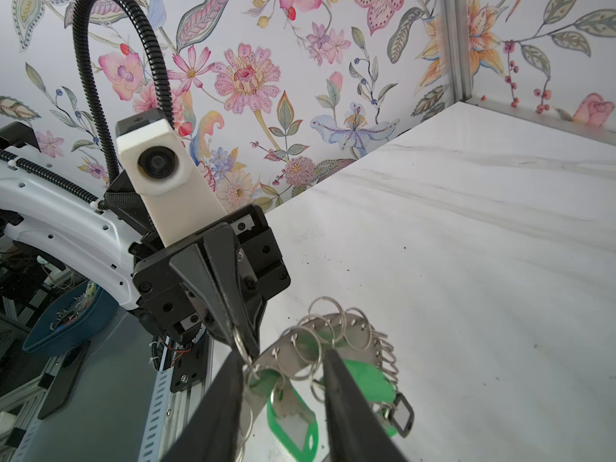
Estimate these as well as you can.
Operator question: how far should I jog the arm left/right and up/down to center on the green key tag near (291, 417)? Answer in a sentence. Aligning the claw with the green key tag near (291, 417) in the tool frame takes 0.6 centimeters to the right and 4.3 centimeters down.
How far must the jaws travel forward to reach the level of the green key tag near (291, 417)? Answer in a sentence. The remaining forward travel before the fingers are even with the green key tag near (291, 417) is 0.6 centimeters.
